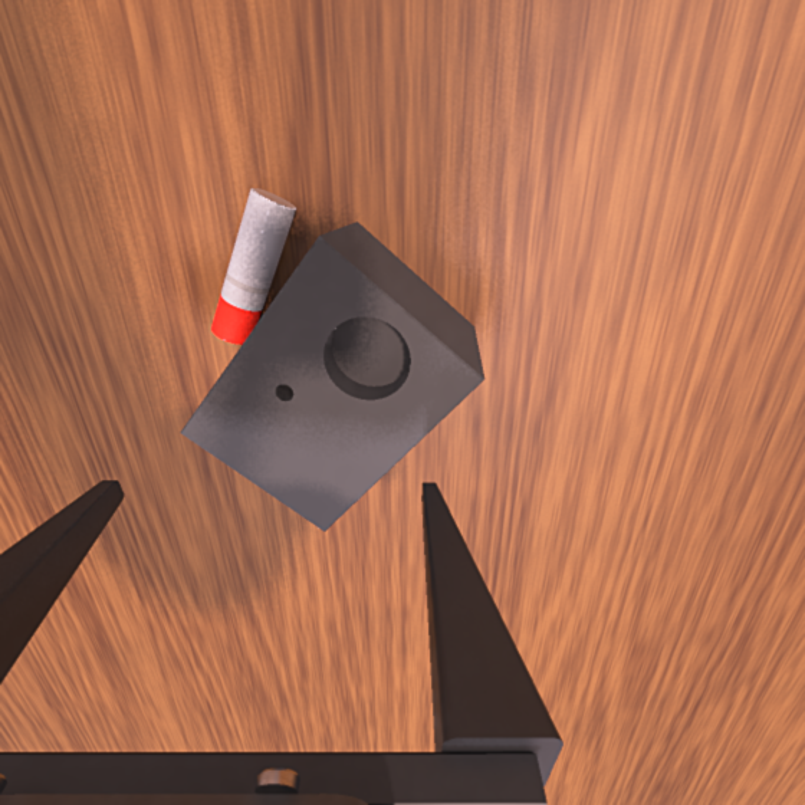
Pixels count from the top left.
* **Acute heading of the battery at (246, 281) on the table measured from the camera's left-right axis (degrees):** 64
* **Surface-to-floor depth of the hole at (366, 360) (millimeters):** 9
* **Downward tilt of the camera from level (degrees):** 64
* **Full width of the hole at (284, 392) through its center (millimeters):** 5
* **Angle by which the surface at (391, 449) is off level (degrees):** 0
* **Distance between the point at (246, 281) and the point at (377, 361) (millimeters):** 56
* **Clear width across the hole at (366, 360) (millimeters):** 23
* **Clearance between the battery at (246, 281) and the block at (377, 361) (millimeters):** 4
